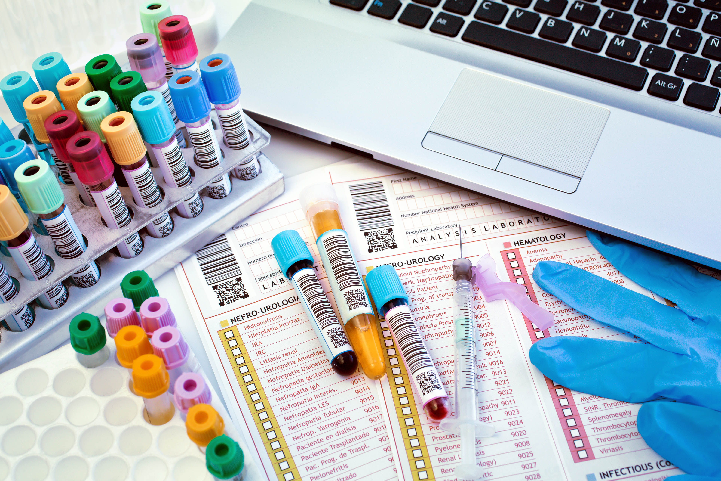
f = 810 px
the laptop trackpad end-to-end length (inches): 3.7
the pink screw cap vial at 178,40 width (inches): 0.7
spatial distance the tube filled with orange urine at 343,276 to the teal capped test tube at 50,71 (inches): 7.2
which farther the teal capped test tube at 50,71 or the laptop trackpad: laptop trackpad
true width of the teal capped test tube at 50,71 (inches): 0.7
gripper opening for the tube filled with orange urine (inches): 0.7
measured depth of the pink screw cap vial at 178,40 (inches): 16.8
